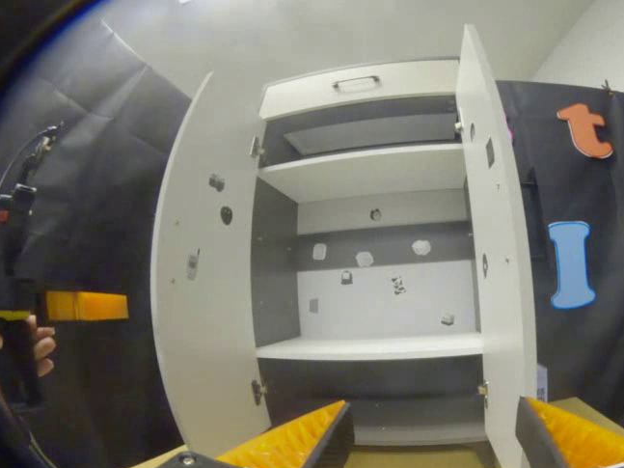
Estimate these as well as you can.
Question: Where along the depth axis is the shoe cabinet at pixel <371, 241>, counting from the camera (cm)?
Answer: 88.9 cm

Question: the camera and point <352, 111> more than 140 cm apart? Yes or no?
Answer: No

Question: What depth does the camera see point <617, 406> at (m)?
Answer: 0.522 m

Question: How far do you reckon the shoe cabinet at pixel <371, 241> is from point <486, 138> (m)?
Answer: 0.562 m

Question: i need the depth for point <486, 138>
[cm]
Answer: 36.1 cm

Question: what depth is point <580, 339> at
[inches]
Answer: 25.5 in

